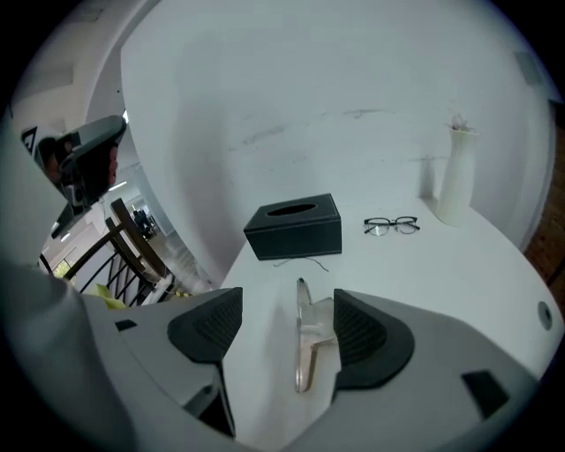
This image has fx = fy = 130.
[request] Could you check which is nearer to the camera, point column 278, row 341 or the black rectangular tissue box?
[reply] point column 278, row 341
[request] distance point column 359, row 111 and point column 376, row 246
[reply] 36.7 cm
[request] camera to point column 382, row 191 distance pls
[reply] 37.7 cm
